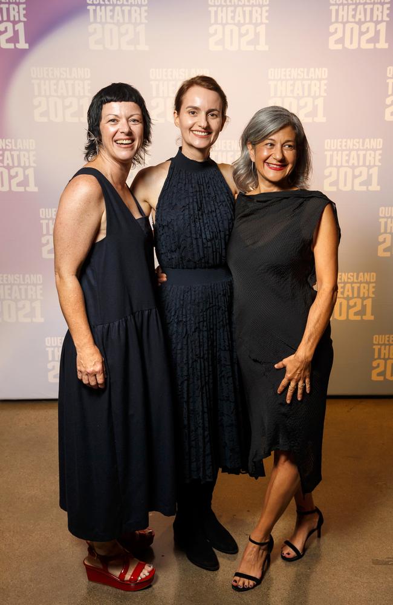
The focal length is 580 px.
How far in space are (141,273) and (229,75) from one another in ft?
6.78

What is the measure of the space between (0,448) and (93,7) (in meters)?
2.57

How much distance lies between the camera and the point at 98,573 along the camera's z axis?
81.2 inches

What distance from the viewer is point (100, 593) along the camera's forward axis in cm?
202

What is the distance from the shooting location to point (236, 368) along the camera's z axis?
2.08m

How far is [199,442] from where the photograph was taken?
6.74ft

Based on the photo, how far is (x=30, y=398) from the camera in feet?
12.8

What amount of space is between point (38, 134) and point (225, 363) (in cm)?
217

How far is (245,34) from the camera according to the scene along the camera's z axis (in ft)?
11.1

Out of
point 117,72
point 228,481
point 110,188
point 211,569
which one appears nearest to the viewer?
point 110,188

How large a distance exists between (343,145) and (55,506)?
8.58ft

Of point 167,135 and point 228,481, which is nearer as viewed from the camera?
point 228,481

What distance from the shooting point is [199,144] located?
1.98 metres

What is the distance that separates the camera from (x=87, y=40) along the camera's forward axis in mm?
3387

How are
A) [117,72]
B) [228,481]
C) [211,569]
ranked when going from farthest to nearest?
[117,72], [228,481], [211,569]

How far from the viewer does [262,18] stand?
3379mm

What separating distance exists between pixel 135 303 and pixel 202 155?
60cm

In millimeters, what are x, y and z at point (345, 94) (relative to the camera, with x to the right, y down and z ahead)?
(903, -1258, 3490)

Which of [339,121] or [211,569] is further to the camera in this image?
[339,121]

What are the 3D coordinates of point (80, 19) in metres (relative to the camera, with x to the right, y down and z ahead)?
(-0.68, -1.65, 3.36)

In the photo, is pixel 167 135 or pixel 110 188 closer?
pixel 110 188

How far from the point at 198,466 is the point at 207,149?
1.13 m

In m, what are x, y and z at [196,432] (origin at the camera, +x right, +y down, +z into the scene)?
(0.00, 0.47, 2.06)
